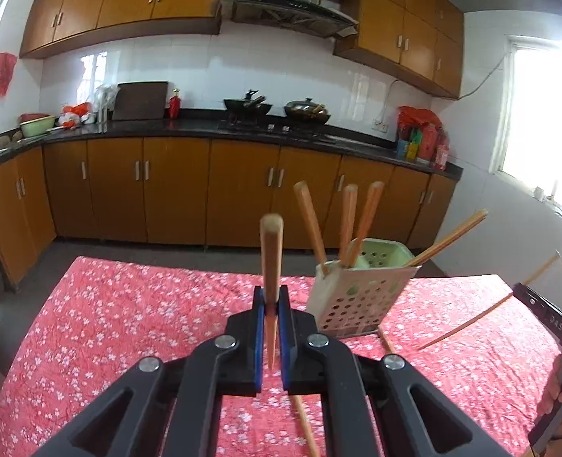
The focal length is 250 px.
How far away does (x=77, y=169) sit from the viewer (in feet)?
3.462

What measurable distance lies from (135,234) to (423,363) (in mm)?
1555

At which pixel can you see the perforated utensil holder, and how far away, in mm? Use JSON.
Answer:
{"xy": [356, 296], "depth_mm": 295}

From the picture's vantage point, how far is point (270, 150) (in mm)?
1296

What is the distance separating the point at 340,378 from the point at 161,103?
1.870 meters

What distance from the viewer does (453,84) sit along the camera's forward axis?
1.444 m

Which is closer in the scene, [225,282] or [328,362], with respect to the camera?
[328,362]

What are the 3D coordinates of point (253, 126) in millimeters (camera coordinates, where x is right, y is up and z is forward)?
(-162, 613, 1395)

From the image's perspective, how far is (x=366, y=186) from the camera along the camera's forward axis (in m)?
1.519

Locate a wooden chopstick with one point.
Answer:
[270, 252]

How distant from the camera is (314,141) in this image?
1.373 m

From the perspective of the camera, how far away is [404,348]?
1.093 ft

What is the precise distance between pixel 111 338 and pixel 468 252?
2168 millimetres

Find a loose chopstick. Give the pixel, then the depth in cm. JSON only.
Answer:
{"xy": [308, 432], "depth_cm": 20.1}

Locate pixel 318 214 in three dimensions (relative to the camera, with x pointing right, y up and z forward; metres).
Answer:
(0.236, 0.087, 1.551)

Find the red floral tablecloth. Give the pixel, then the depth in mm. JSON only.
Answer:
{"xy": [111, 332], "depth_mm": 259}

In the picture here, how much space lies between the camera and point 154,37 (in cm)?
122.3

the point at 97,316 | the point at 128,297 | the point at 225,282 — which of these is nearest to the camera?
the point at 97,316

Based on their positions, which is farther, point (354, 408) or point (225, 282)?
point (225, 282)

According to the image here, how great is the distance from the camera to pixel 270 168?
1345 millimetres

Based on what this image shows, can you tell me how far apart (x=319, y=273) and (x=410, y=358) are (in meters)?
0.217
